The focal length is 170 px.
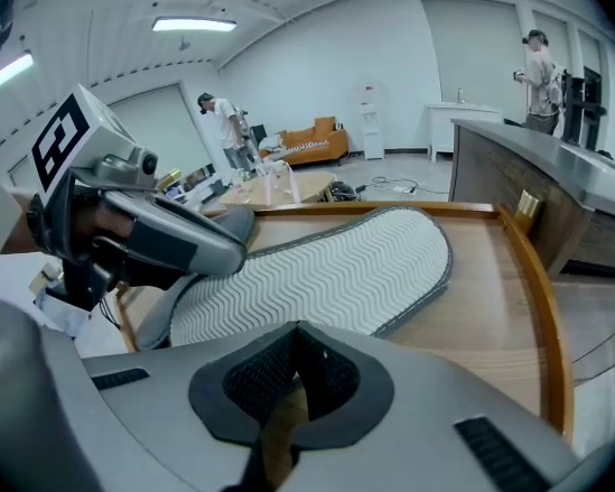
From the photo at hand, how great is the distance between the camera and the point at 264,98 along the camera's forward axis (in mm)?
2662

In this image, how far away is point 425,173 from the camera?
1.709m

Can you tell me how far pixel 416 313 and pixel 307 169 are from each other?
9.958 feet

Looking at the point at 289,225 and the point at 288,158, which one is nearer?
the point at 289,225

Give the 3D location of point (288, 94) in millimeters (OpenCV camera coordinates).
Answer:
(-319, -2792, 2474)

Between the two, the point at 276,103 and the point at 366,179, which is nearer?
the point at 366,179

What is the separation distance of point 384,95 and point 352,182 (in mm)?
1602

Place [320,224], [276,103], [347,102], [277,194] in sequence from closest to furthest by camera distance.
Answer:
1. [320,224]
2. [277,194]
3. [347,102]
4. [276,103]

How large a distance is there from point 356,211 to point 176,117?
409.3 cm

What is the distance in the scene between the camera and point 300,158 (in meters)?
2.701

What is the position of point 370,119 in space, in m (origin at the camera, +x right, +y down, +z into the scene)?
(0.939, -1.841, 2.058)

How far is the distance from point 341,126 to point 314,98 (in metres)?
0.697

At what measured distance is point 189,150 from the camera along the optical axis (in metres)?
2.680

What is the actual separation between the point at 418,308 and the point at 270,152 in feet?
12.090

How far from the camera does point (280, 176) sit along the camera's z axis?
90.9cm

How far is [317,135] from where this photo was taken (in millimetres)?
2645

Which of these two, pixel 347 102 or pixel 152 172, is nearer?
pixel 152 172

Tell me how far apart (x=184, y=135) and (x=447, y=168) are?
4439 mm

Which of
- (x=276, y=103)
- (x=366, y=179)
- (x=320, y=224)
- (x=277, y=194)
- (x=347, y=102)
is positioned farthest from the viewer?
(x=276, y=103)

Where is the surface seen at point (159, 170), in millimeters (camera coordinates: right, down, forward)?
(-2698, -1374, 2310)

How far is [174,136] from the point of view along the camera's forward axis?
7.683 feet

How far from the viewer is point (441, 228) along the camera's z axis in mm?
163

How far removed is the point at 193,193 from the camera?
2611 millimetres
